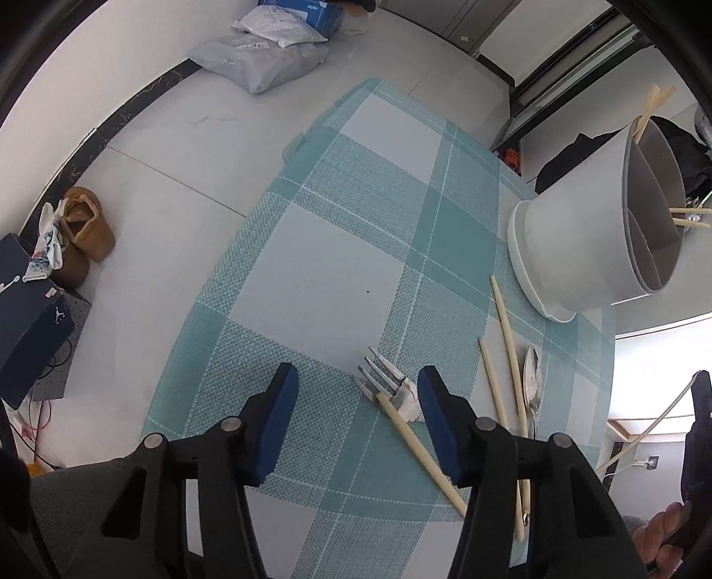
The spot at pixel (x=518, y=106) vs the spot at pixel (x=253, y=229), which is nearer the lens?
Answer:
The spot at pixel (x=253, y=229).
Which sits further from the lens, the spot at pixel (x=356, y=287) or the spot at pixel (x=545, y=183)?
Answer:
The spot at pixel (x=545, y=183).
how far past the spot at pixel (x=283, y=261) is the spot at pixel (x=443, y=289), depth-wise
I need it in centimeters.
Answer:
3.2 cm.
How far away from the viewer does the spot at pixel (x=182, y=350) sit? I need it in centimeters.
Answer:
10.7 cm.
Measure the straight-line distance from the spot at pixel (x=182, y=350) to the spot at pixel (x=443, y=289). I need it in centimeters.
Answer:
15.1 cm.
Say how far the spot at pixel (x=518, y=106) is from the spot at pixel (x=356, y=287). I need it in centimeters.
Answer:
203.6 cm.
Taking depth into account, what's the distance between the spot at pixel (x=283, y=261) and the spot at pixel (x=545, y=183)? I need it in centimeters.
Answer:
64.2 cm.
